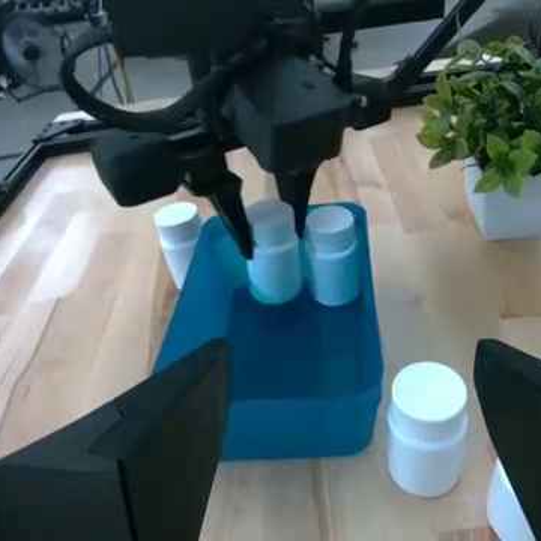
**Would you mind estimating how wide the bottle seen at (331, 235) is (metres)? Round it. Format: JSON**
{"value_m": 0.03}

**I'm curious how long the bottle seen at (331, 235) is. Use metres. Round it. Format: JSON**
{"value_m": 0.08}

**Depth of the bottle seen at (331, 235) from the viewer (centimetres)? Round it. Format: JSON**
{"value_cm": 35}

